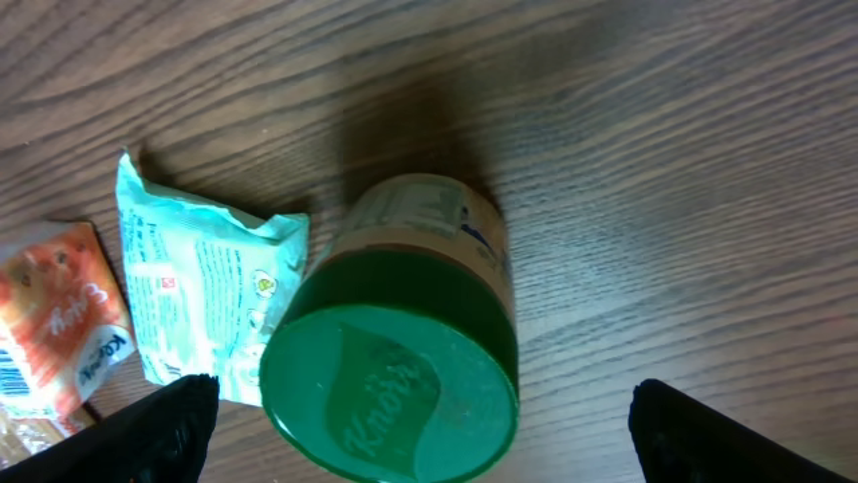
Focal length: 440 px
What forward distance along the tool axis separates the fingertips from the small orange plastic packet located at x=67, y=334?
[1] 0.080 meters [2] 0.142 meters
[1]

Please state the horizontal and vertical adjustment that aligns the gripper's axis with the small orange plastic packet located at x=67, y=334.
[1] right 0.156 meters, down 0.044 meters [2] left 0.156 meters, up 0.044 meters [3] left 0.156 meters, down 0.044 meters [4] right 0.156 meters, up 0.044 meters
[3]

